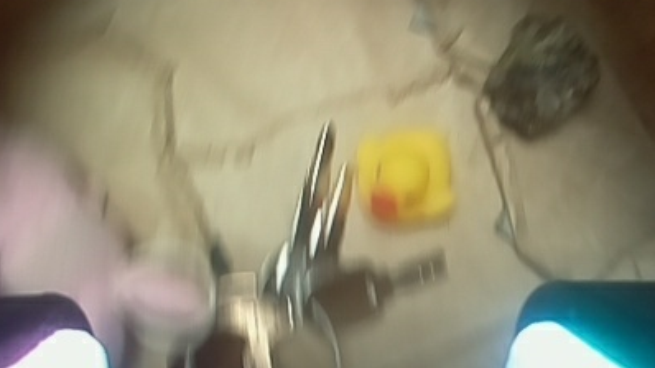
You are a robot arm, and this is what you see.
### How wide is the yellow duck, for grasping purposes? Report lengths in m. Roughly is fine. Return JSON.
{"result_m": 0.03}

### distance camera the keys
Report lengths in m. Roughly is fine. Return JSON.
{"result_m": 0.19}

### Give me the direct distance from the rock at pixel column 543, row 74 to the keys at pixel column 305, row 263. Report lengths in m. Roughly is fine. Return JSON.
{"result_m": 0.10}

